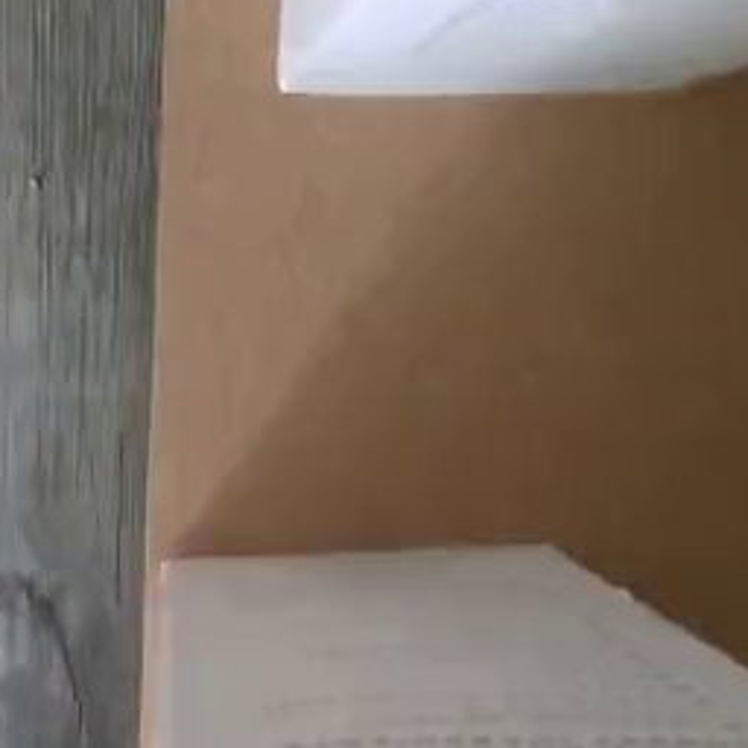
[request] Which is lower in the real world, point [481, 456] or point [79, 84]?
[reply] It's point [79, 84].
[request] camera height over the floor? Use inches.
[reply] The camera is at 14.4 in.
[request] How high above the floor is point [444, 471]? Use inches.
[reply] It's 3.0 in up.
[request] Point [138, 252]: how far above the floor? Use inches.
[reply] It's 0.0 in up.
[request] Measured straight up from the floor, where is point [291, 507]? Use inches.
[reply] Its height is 2.9 in.
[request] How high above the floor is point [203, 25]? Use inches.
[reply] It's 2.8 in up.
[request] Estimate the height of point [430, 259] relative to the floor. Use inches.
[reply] Its height is 2.9 in.
